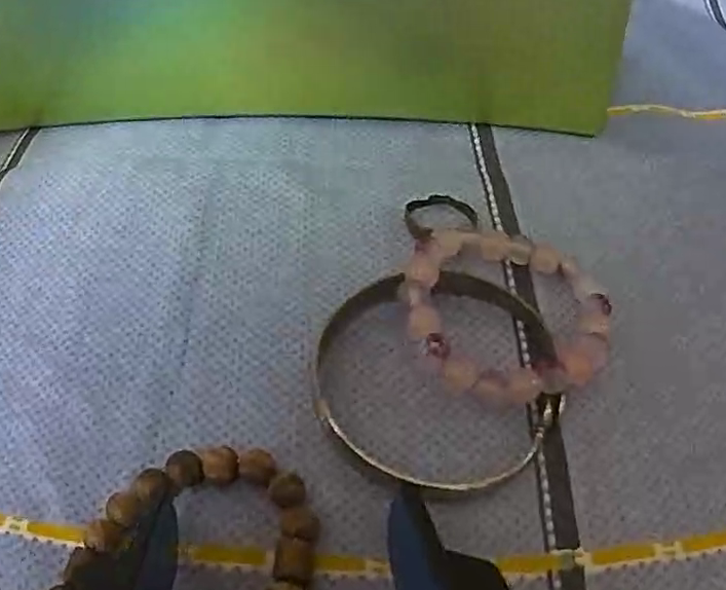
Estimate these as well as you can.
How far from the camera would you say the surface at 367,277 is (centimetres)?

Around 17.0 cm.

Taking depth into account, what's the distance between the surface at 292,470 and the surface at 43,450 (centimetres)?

Approximately 6.2 cm.

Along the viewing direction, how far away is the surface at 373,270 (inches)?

The camera is 6.7 in from the surface at 373,270.

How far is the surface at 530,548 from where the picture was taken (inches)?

4.8 in.

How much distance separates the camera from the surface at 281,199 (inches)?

It's about 7.4 in away.

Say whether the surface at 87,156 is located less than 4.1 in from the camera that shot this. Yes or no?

no

